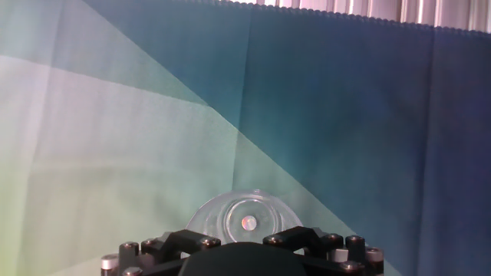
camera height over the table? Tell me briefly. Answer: The camera is at 36 centimeters.
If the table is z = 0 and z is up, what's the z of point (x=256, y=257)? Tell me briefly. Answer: Its height is 24 centimeters.
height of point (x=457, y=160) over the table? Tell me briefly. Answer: Its height is 0 centimeters.
